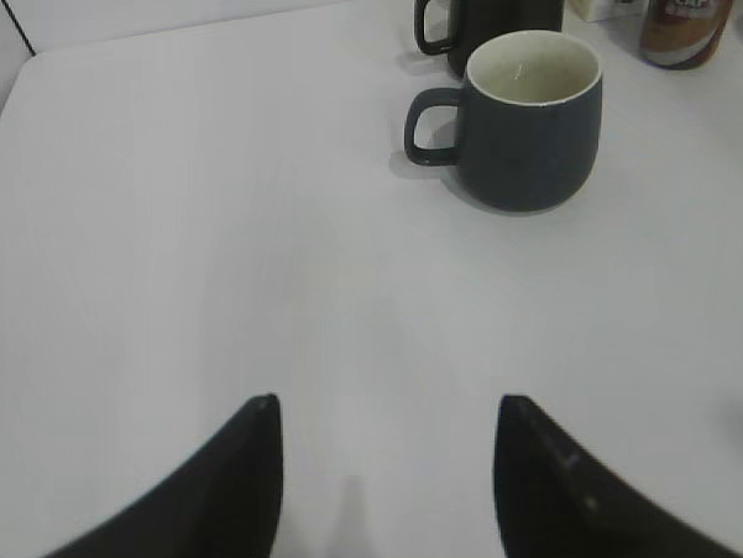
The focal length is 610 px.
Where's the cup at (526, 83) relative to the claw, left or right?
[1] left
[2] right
2
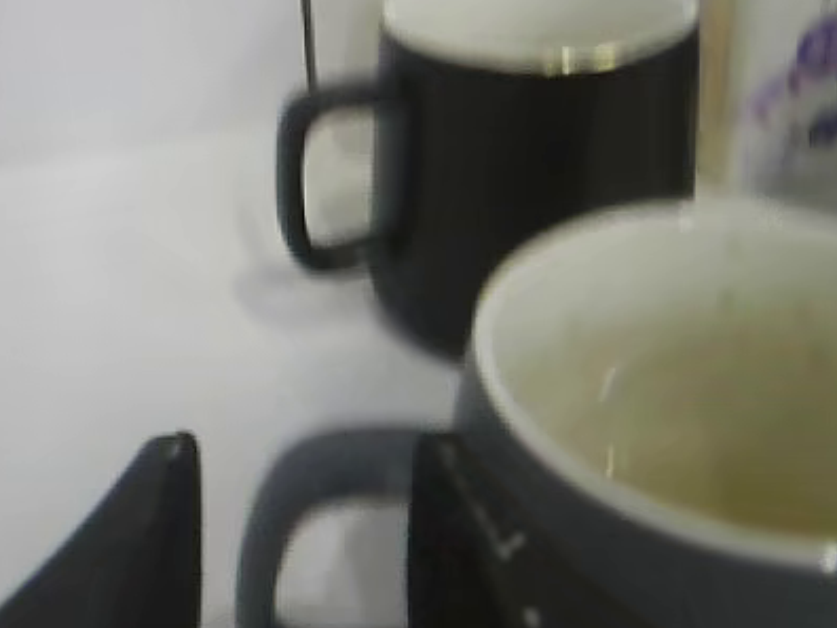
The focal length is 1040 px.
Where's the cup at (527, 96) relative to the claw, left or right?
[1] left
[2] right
2
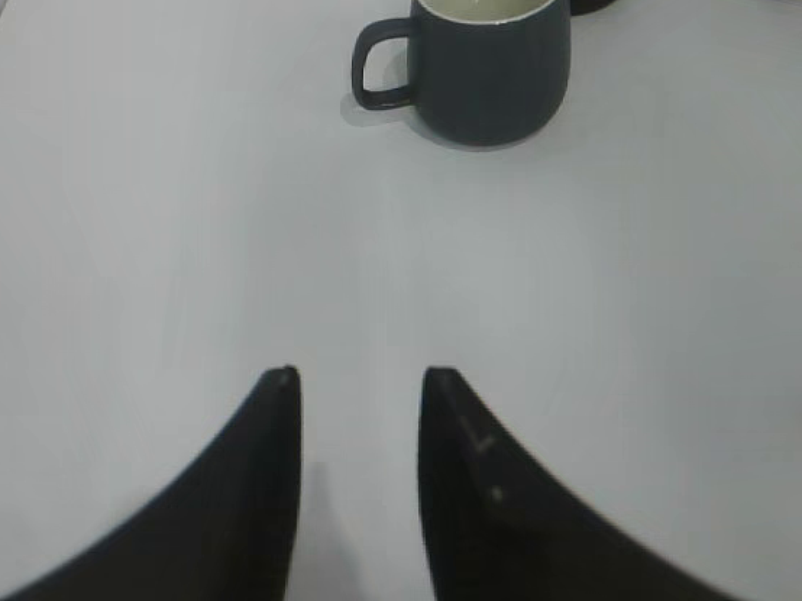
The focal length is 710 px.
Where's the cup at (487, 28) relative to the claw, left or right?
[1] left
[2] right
2
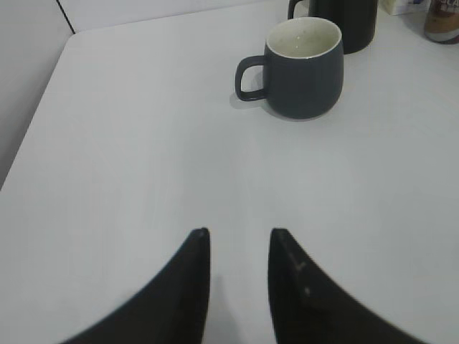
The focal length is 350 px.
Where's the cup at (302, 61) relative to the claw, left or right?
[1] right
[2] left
1
